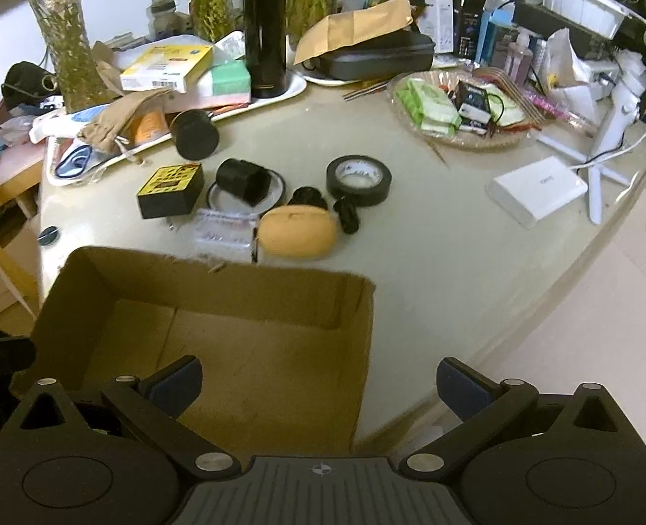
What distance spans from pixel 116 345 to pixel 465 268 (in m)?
0.333

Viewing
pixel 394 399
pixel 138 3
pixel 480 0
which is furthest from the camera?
pixel 138 3

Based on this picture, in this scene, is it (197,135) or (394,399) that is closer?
(394,399)

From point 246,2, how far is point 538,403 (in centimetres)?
56.3

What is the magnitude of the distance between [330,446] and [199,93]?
485 mm

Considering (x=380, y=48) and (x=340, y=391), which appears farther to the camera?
(x=380, y=48)

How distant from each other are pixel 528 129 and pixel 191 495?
1.902 feet

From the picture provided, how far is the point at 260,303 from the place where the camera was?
10.84 inches

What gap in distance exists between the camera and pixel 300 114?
0.512m

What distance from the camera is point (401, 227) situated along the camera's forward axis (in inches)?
14.58

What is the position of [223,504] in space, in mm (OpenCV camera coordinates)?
(-15, 36, 44)

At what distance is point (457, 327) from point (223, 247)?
9.13 inches

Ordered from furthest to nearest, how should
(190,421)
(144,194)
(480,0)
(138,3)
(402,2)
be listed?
1. (138,3)
2. (480,0)
3. (402,2)
4. (144,194)
5. (190,421)

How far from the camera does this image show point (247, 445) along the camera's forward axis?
228mm

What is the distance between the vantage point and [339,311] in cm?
26.8

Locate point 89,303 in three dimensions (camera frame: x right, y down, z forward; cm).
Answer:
(-19.6, 3.3, 25.5)

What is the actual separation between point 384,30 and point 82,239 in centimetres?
49.9

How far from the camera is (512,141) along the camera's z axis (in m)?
0.456

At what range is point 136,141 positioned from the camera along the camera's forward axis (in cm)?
42.4

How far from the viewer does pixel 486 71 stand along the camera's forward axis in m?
0.545

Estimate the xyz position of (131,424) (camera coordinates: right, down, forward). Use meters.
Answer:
(-0.041, 0.035, 0.064)

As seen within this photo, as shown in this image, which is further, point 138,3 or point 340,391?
point 138,3

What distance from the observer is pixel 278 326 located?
285 millimetres
